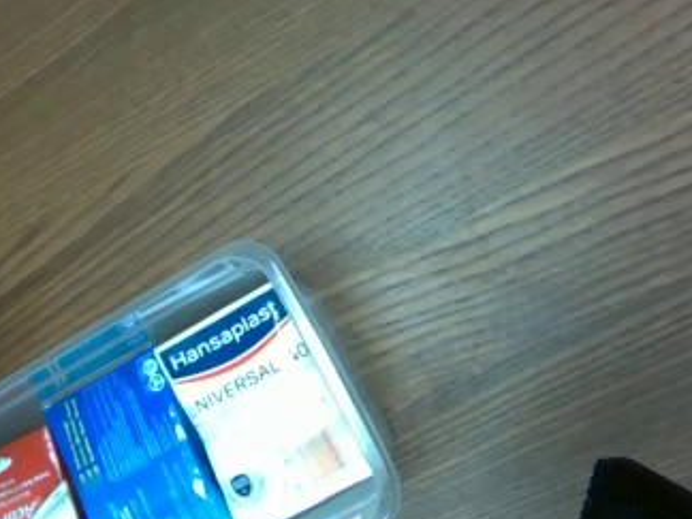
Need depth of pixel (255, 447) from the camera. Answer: Somewhere near 0.344 metres.
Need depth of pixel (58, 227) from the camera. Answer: Somewhere near 0.424 metres.
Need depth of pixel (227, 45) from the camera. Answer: Somewhere near 0.411 metres.
